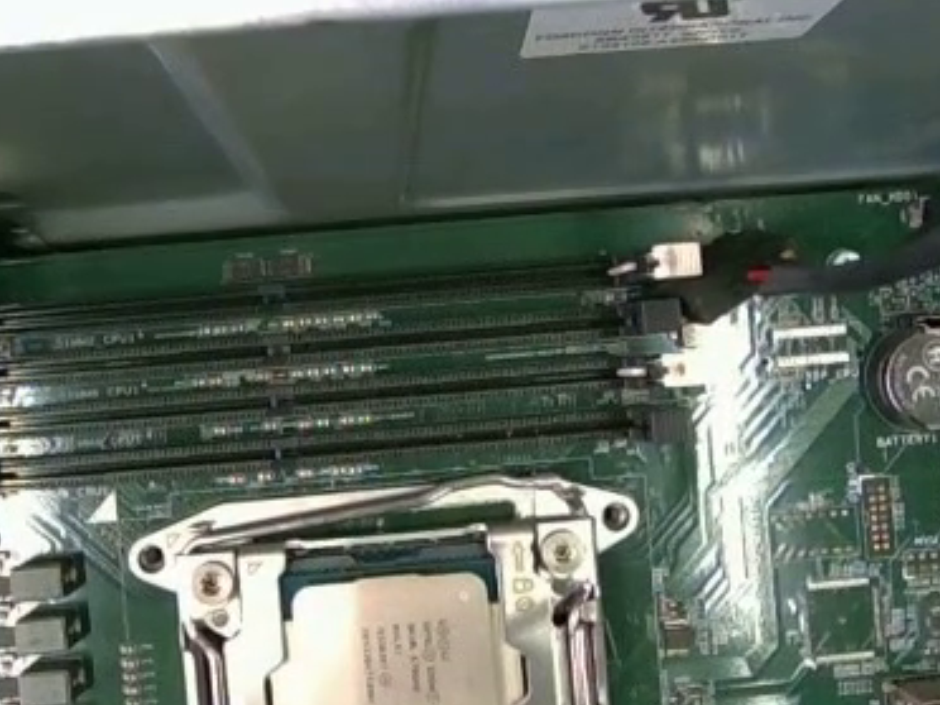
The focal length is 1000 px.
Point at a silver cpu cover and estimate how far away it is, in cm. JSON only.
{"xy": [299, 688], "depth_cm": 19.5}
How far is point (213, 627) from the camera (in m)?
0.20
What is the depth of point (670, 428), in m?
0.19
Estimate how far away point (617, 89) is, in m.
0.12
